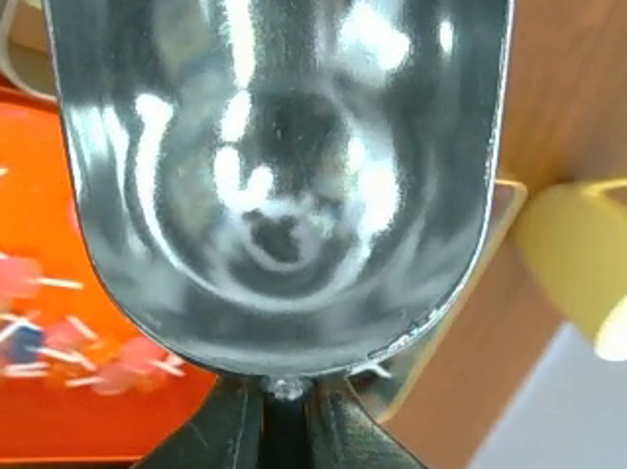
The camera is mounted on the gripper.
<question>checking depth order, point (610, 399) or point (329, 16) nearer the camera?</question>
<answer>Point (329, 16)</answer>
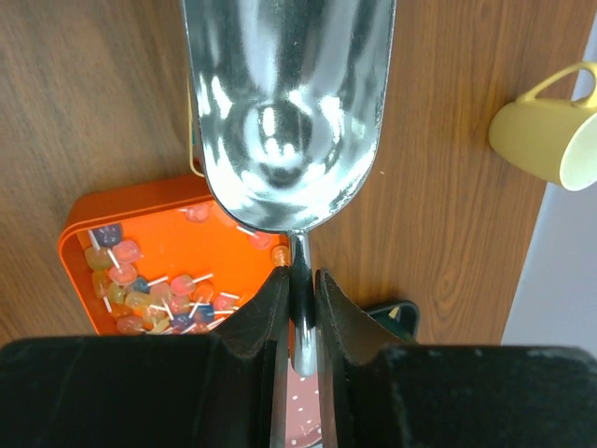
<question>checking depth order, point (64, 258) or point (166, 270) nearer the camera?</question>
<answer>Point (64, 258)</answer>
